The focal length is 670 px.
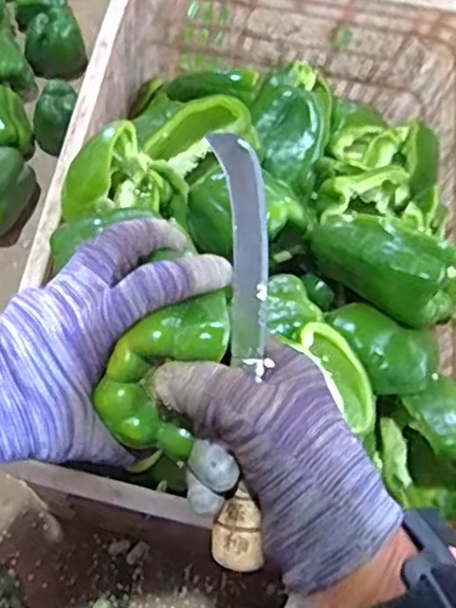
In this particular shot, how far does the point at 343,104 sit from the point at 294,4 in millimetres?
127

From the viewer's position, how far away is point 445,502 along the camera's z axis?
1.611 feet

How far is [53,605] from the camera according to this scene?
2.222ft

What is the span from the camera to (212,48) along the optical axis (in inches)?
29.74

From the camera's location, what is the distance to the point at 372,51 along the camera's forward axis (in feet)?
2.419

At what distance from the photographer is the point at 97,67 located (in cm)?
58.8

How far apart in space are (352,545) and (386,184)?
1.191 feet

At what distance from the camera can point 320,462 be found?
289 millimetres

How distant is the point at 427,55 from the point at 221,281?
52.3 centimetres

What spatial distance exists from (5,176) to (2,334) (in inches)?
20.40

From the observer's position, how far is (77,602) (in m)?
0.683

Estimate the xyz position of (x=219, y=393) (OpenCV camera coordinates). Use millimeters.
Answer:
(-5, 37, 288)

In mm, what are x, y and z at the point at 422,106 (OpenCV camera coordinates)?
(208, -220, 772)

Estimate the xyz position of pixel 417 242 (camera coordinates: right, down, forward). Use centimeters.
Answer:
(13.1, -4.6, 51.0)

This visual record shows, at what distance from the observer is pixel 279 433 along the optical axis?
291 millimetres

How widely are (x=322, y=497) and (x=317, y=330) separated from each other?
19.6cm

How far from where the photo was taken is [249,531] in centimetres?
31.9

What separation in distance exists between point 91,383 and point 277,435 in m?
0.091
